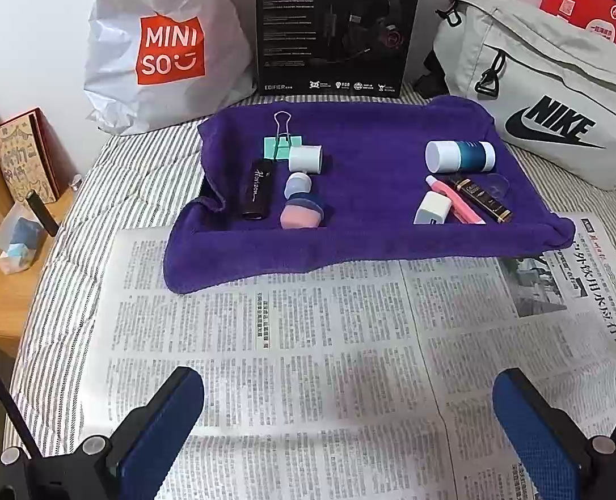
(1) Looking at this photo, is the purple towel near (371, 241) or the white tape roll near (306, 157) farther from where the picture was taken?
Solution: The white tape roll is the more distant one.
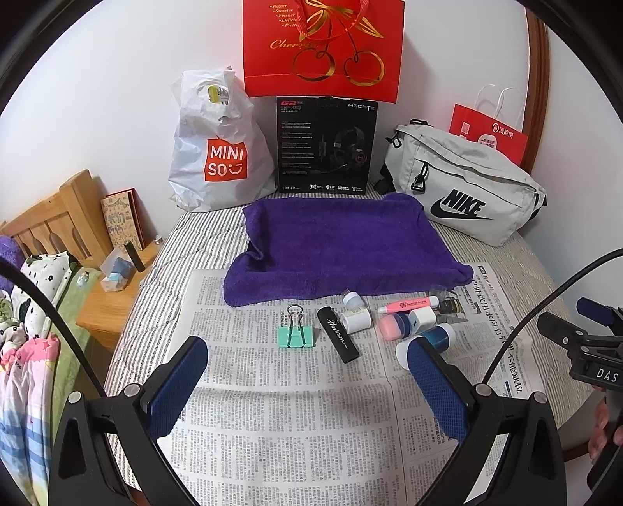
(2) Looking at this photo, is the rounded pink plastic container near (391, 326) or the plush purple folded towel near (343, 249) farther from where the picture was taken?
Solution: The plush purple folded towel is the more distant one.
